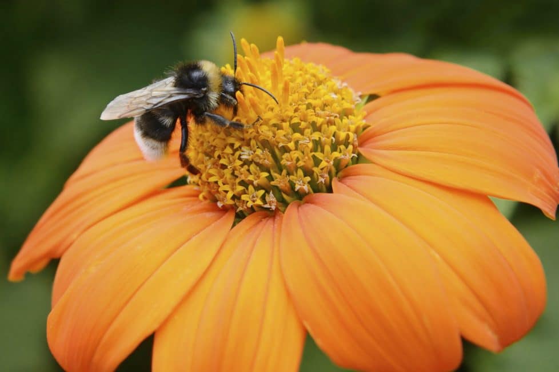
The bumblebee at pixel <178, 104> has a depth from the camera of 0.101 meters.
